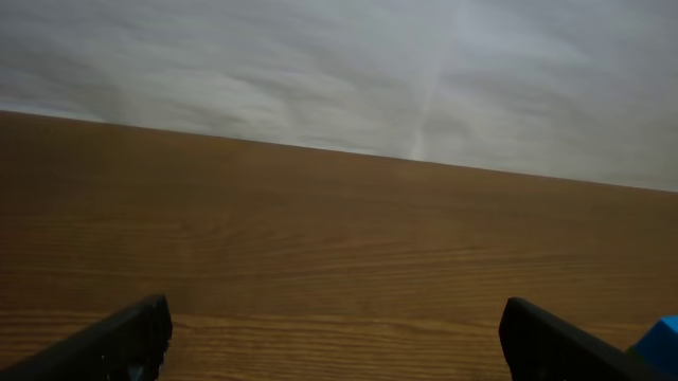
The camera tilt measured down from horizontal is 29°.
